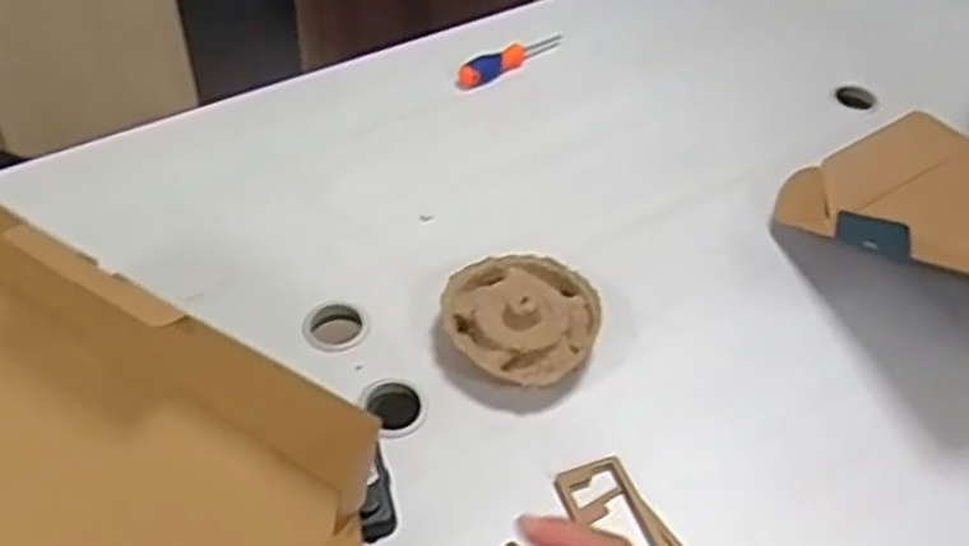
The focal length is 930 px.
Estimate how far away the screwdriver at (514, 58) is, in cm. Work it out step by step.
Opposite edges: (456, 83), (562, 35)
Real size across the view ≈ 16.6 cm
Size in pixels = √((562 − 456)² + (83 − 35)²) = 116 px
Distance = focal length × real size / size in pixels = 930 × 16.6 / 116 = 133.1 cm
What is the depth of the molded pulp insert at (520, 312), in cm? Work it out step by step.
Opposite edges: (441, 319), (600, 319)
Real size across the view ≈ 16.9 cm
Size in pixels = 600 − 441 = 159 px
Distance = focal length × real size / size in pixels = 930 × 16.9 / 159 = 98.8 cm
